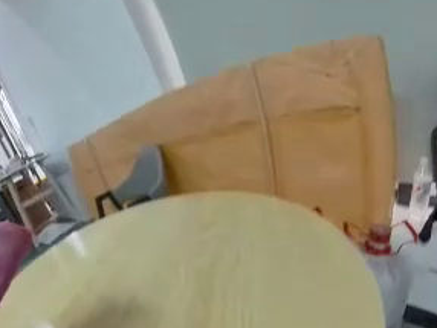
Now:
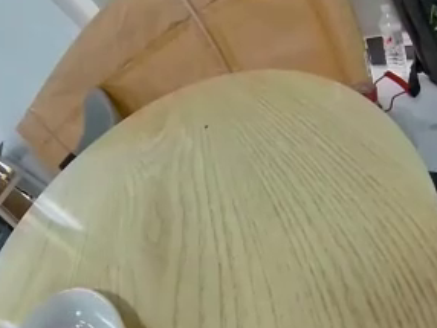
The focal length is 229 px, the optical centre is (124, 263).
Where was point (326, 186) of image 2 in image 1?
[319, 320]
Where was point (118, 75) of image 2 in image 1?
[178, 143]
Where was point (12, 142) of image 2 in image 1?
[58, 158]
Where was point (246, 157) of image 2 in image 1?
[275, 280]
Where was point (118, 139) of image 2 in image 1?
[174, 214]
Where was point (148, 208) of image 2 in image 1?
[195, 289]
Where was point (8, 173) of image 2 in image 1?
[40, 180]
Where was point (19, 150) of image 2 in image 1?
[61, 166]
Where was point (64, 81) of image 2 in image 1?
[130, 128]
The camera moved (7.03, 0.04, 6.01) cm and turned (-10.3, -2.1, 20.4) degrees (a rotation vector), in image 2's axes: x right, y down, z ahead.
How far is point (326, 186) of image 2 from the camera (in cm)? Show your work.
Match in image 1: (319, 320)
Lens distortion: too large to triangulate
Estimated depth ≈ 10.3 cm
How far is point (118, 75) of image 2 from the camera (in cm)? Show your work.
Match in image 1: (178, 143)
Lens distortion: too large to triangulate
Estimated depth ≈ 79.4 cm
